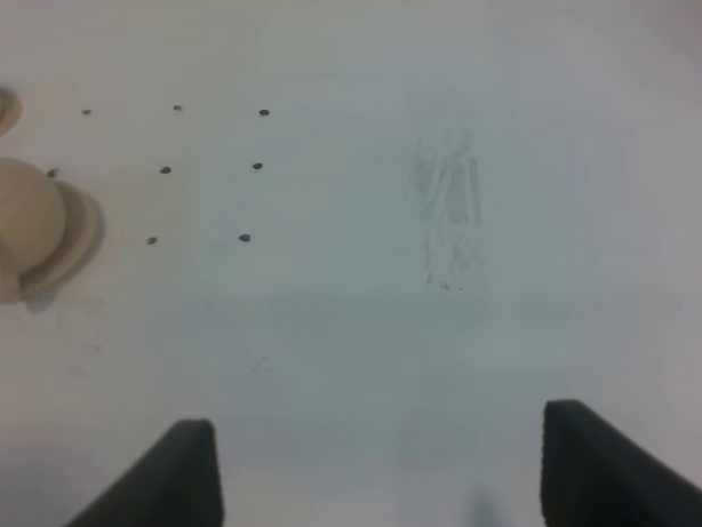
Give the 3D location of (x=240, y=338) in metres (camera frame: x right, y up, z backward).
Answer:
(-0.068, -0.046, -0.427)

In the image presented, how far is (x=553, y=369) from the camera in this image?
404mm

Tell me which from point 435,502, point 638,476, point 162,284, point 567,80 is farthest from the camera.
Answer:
point 567,80

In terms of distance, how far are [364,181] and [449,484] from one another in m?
0.228

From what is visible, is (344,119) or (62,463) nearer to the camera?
(62,463)

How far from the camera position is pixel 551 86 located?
1.835 ft

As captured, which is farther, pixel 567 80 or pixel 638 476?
pixel 567 80

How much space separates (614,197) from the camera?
48.4 cm

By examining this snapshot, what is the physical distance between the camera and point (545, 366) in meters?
0.405

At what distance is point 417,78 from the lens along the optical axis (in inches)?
22.54

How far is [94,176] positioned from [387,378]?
274 millimetres

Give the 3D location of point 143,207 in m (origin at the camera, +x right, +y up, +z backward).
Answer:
(-0.148, 0.040, -0.499)

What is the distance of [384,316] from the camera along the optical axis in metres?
0.433

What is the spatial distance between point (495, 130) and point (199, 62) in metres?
0.258

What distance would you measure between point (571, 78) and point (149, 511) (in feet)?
1.798

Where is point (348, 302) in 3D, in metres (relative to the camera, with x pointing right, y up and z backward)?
(-0.002, -0.025, -0.440)

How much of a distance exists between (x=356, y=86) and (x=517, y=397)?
0.295 m

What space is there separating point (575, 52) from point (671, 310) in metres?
0.258

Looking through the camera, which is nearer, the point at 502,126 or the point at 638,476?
the point at 638,476

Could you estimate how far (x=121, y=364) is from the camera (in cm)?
42.1

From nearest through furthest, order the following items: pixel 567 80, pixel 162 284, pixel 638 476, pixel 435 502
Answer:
1. pixel 638 476
2. pixel 435 502
3. pixel 162 284
4. pixel 567 80

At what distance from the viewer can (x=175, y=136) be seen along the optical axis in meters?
0.542

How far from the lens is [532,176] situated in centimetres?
50.0
